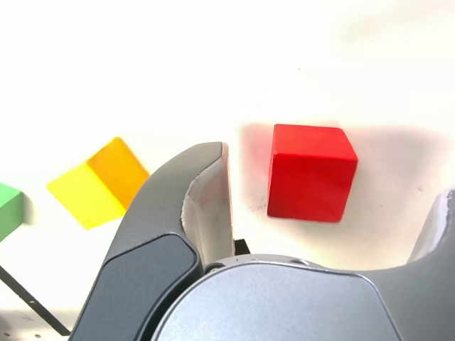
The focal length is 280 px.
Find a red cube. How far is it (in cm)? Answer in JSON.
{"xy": [311, 173], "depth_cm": 13.8}
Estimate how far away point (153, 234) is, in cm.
7.5
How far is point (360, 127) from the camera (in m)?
0.162
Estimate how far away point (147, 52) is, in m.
0.160
